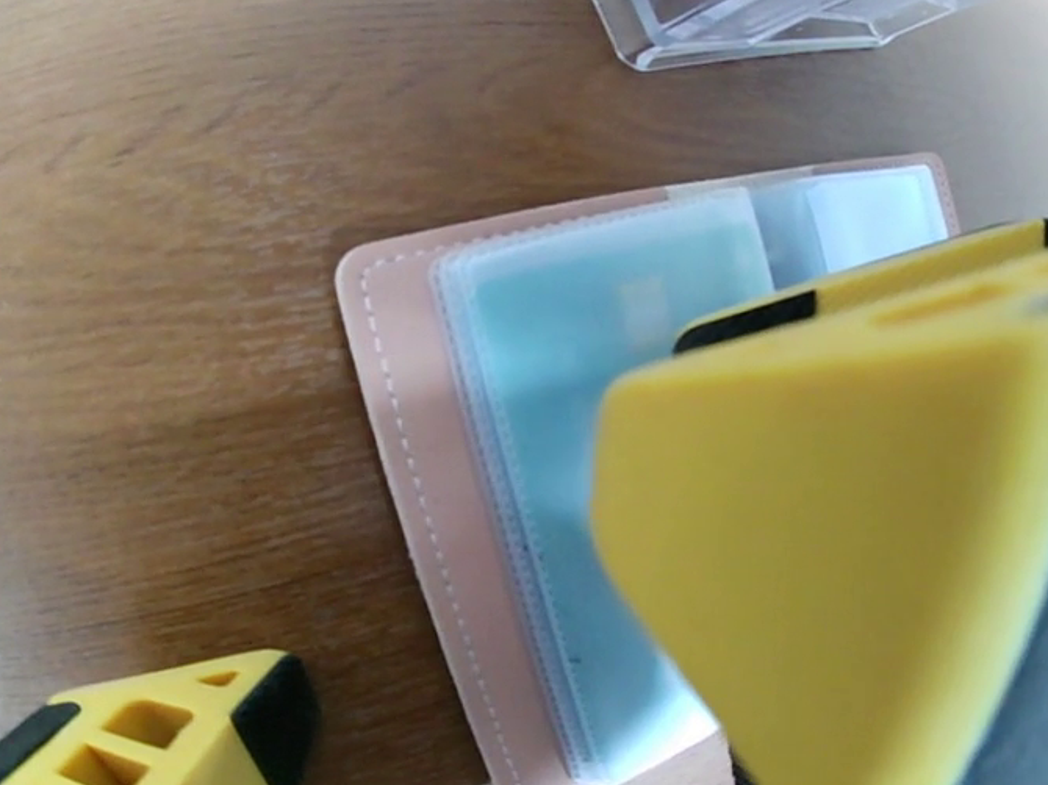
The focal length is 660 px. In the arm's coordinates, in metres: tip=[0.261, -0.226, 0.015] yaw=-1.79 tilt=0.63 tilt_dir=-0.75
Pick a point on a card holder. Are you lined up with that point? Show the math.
Card holder: at (396, 372)
Where the gripper would land if it went straight down: (519, 650)
Offset right in the image ≈ -0.018 m
Offset up in the image ≈ 0.045 m
Image right, in the arm's axes = (cos(yaw), sin(yaw)) = (cos(-1.79), sin(-1.79)) = (-0.217, -0.976)
Image up, in the arm's axes = (-sin(yaw), cos(yaw)) = (0.976, -0.217)
Move = offset right × image right + offset up × image up = -0.018 × (-0.217, -0.976) + 0.045 × (0.976, -0.217) = (0.048, 0.008) m
Target = tip + move = (0.261, -0.226) + (0.048, 0.008) = (0.309, -0.218) m
Length of the move = √(0.048² + 0.008²) = 0.049 m
Lined up (within 0.02 m)? 0.049 ≥ 0.02, so no
